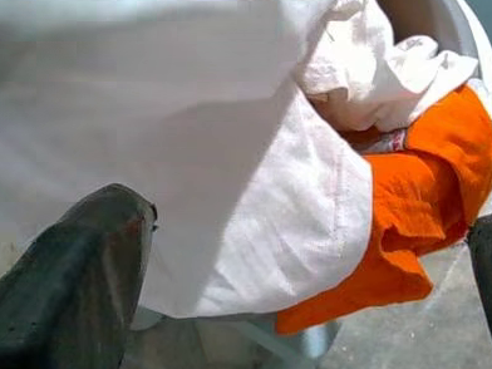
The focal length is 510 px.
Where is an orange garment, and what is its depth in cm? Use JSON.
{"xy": [432, 187], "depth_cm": 28.6}
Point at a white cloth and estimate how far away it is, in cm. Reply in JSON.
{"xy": [365, 80], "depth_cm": 31.7}
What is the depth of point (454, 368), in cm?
84.0
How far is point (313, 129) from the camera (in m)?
0.25
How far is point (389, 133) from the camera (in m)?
0.32
